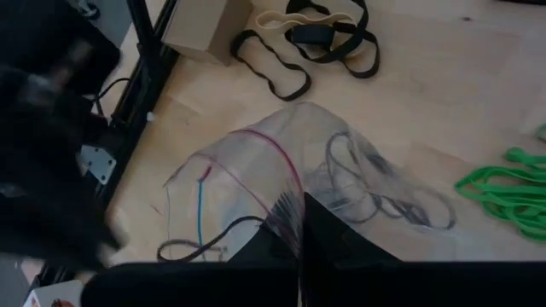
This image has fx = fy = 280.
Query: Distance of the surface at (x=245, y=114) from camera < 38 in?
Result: yes
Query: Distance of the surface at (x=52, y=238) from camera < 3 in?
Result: no
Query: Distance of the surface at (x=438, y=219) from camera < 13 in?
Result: yes
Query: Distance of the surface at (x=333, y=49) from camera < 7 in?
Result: no
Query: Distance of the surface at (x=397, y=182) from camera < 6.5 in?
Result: no
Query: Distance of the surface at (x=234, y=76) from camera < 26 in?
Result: yes
